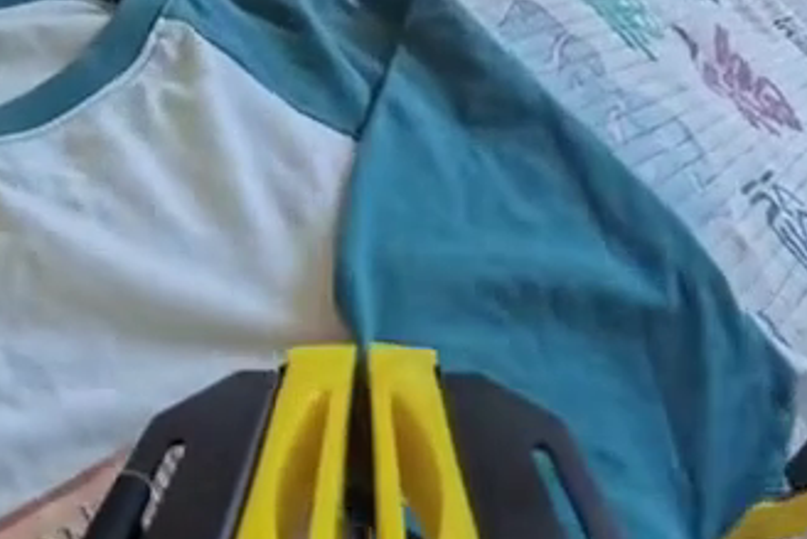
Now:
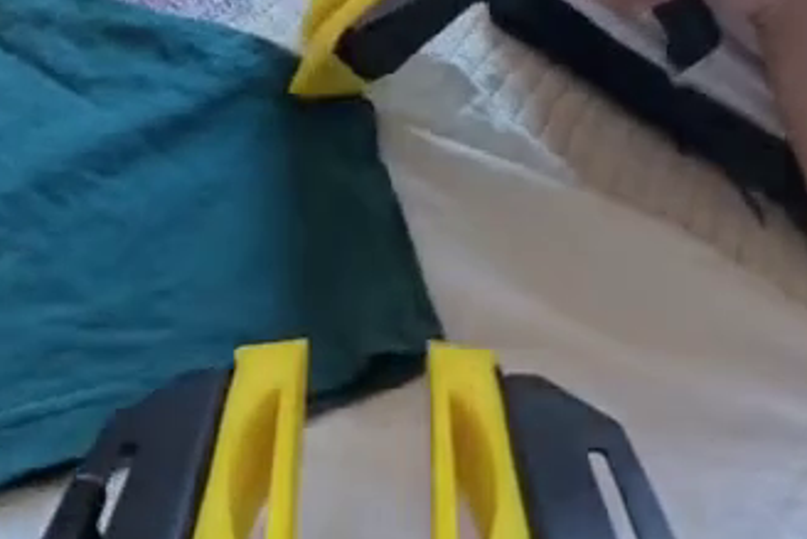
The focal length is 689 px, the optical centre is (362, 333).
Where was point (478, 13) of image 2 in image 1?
out of view
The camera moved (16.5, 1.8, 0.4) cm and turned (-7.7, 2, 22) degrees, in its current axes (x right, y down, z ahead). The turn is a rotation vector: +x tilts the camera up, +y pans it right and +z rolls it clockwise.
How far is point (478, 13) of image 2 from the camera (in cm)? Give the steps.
Same point in image 1: out of view, so can't triangulate
Depth ≈ 32.9 cm
